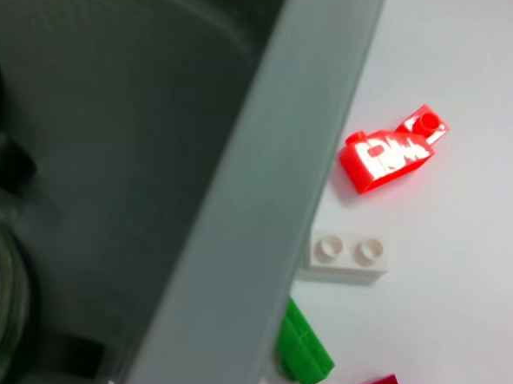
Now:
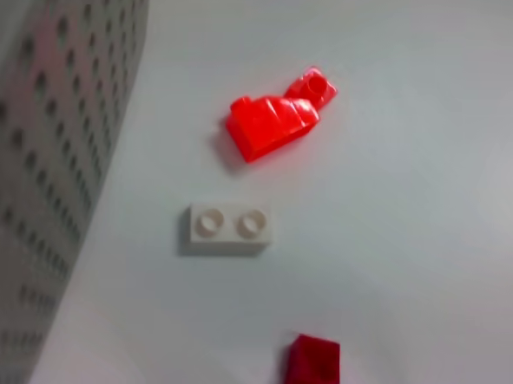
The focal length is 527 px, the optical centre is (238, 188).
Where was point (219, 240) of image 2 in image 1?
[336, 266]
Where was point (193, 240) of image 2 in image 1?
[312, 264]
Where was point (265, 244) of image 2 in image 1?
[380, 273]
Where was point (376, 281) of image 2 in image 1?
[492, 316]
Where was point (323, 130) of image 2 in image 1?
[434, 165]
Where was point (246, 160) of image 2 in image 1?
[359, 192]
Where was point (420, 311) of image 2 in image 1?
out of view
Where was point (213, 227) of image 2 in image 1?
[332, 253]
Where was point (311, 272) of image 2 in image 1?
[426, 304]
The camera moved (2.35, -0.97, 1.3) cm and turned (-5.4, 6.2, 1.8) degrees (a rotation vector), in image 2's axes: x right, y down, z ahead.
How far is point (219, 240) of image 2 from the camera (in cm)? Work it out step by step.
Match in image 1: (336, 266)
Lens distortion: small
With the camera's turn undone = (336, 266) rotated by (5.4, -6.2, -1.8) degrees = (279, 213)
Disparity in x = 279 - 219 = 60 px
Pixels from centre = 279 - 238 = 41 px
Depth = (focal length × move right - pixels from centre × move ahead) / disparity = (527 × 2.35 - 41 × 1.3) / 60 = (1238.45 - 53.3) / 60 = 1185.15 / 60 = 19.8 cm
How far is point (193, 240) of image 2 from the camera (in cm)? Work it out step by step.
Match in image 1: (312, 264)
Lens distortion: small
With the camera's turn undone = (312, 264) rotated by (5.4, -6.2, -1.8) degrees = (256, 212)
Disparity in x = 256 - 193 = 63 px
Pixels from centre = 256 - 238 = 18 px
Depth = (focal length × move right - pixels from centre × move ahead) / disparity = (527 × 2.35 - 18 × 1.3) / 63 = (1238.45 - 23.4) / 63 = 1215.05 / 63 = 19.3 cm
